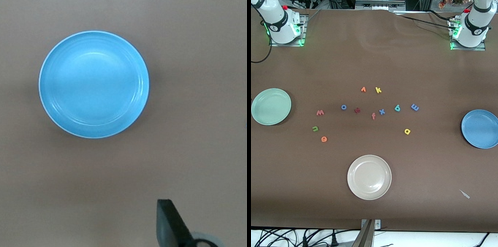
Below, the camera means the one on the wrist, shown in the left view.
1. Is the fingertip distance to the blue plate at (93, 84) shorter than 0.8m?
yes
